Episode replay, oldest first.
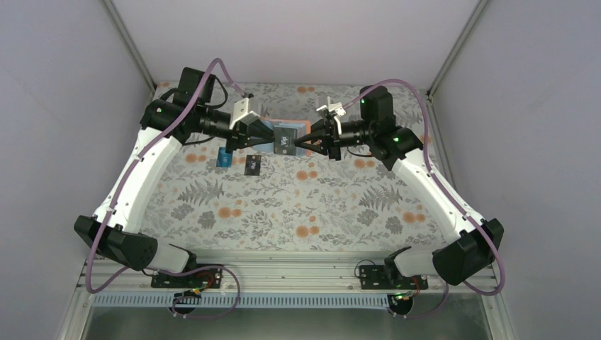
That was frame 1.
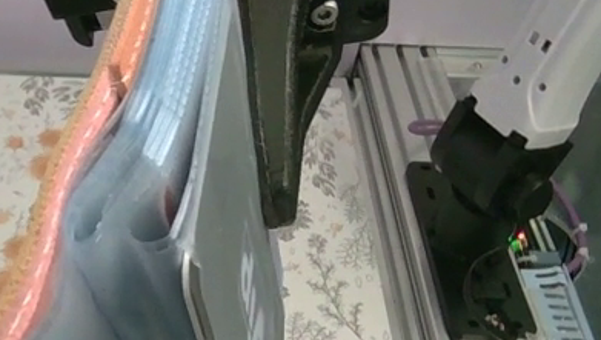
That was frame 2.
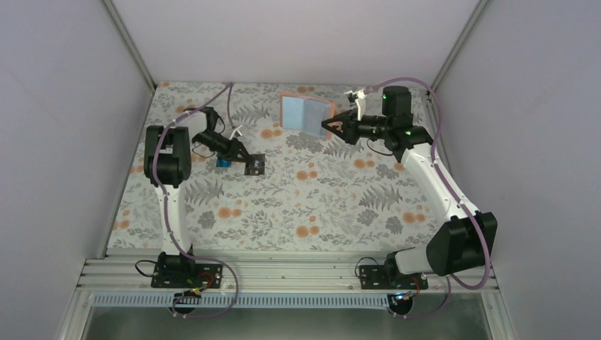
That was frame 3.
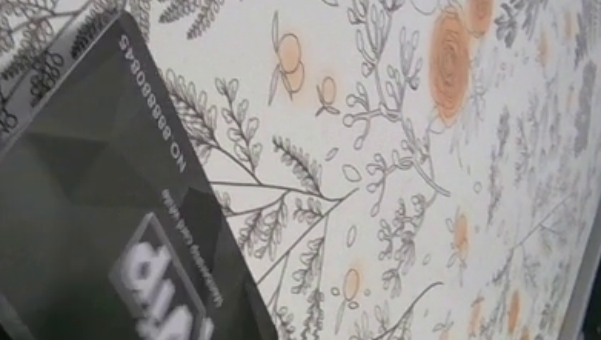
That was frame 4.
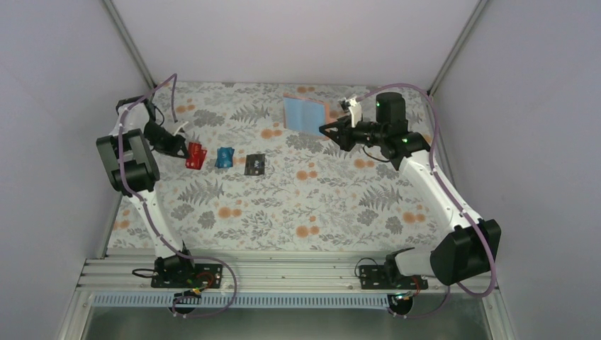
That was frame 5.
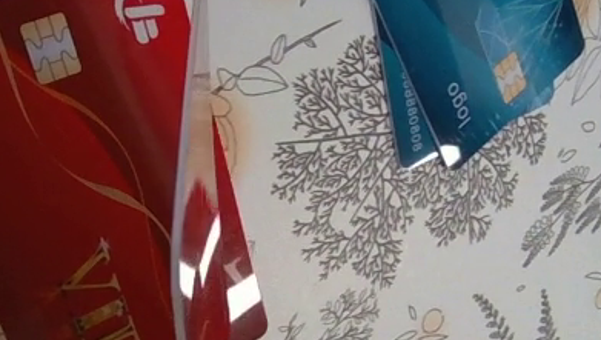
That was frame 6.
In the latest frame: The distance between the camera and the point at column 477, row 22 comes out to 17.0 centimetres.
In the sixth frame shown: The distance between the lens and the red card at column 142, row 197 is 12.2 centimetres.
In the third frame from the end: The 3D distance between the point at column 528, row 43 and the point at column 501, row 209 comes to 7.9 centimetres.
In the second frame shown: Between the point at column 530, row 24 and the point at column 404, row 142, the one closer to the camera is the point at column 530, row 24.
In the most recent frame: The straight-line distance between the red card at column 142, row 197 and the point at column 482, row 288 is 11.0 centimetres.
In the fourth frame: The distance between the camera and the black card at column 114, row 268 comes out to 10.2 centimetres.
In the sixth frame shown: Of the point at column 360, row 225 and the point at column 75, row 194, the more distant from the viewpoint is the point at column 360, row 225.
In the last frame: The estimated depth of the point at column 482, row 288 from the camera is 19.3 centimetres.
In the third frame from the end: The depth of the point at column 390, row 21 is 20.2 centimetres.
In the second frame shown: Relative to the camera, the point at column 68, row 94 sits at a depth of 71.4 centimetres.
